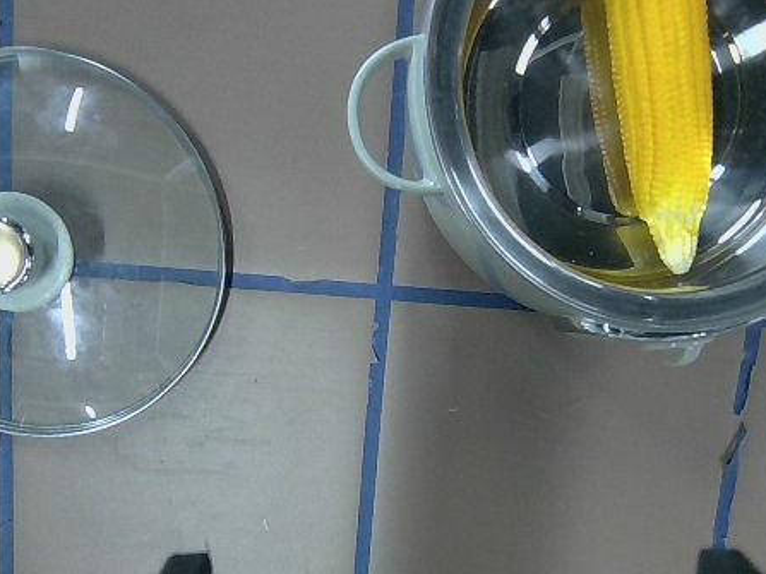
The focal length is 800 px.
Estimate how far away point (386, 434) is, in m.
0.525
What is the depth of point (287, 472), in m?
0.529
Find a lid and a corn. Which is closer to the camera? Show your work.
Lid: pixel (89, 295), depth ≈ 50.9 cm
Corn: pixel (660, 110), depth ≈ 39.9 cm
Compare the depths: 39.9 < 50.9
Closer to the camera: corn
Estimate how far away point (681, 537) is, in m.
0.538
